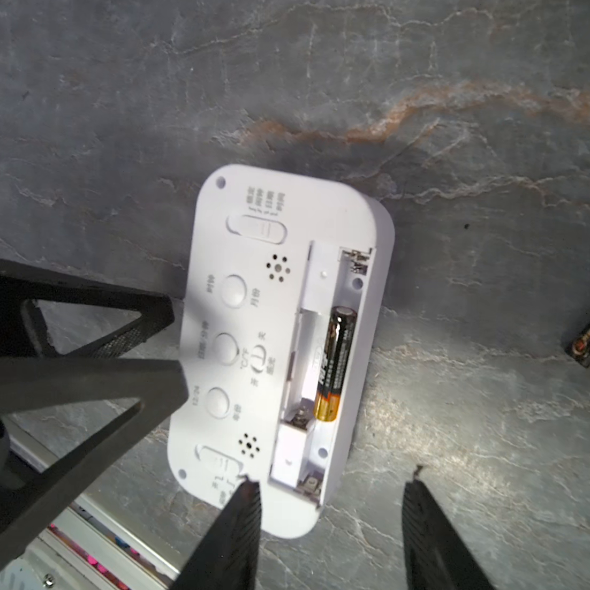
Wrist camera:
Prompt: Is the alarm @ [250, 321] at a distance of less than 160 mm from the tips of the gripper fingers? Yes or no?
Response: Yes

